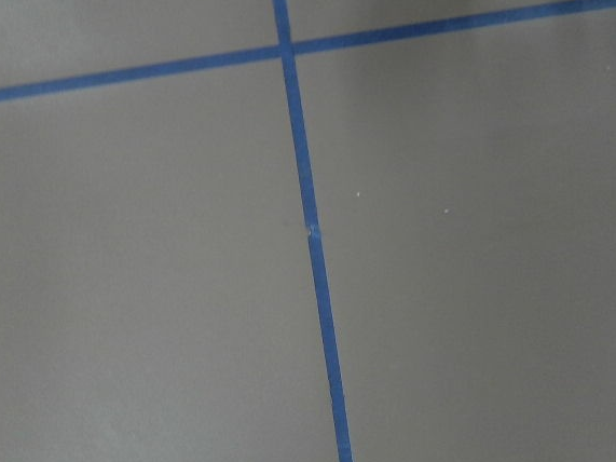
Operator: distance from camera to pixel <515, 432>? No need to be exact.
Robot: 38 centimeters
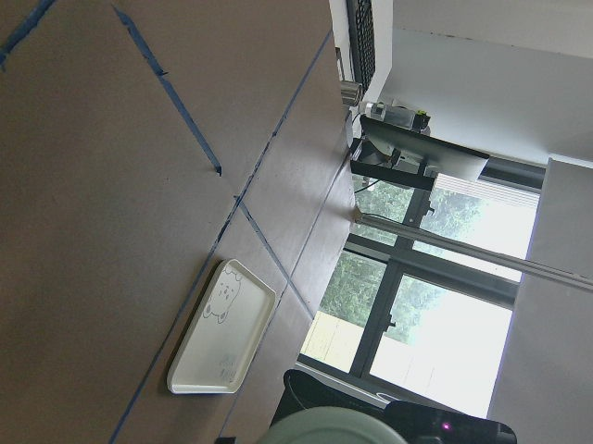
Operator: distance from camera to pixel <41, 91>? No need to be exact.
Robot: 33 centimeters
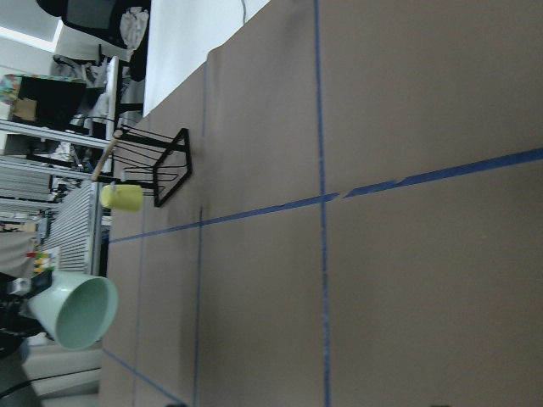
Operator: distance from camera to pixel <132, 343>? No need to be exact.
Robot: 119 centimeters
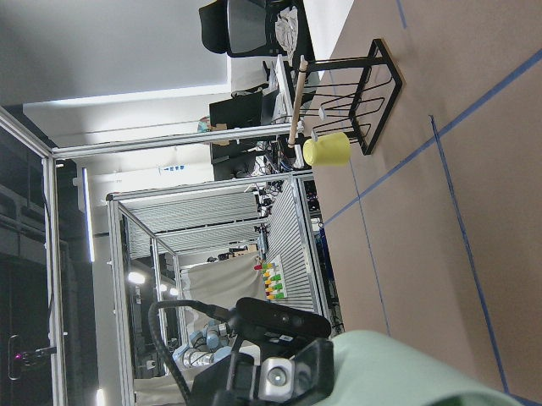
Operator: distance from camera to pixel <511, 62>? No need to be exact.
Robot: 47 centimeters
